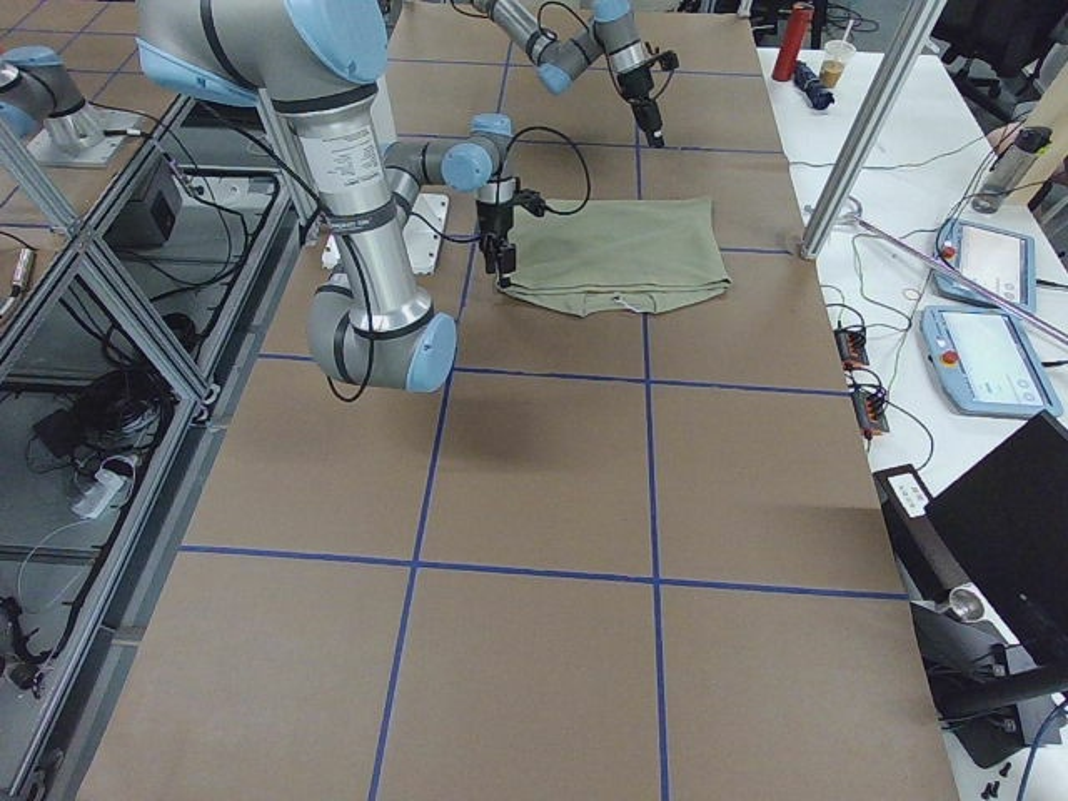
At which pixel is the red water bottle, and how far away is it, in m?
(800, 25), 1.935 m
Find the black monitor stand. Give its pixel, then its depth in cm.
(992, 693), 89.0 cm
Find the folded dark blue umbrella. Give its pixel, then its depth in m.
(806, 80), 2.027 m
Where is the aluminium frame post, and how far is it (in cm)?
(890, 85), 109.4 cm
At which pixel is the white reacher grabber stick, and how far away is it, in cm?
(920, 254), 157.7 cm
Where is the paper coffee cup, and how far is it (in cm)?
(838, 54), 200.8 cm
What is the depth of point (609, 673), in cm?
92.5
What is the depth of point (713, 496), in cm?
109.3
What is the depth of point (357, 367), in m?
0.876
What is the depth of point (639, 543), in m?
1.041
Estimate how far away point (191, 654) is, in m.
0.938
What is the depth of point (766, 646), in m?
0.946
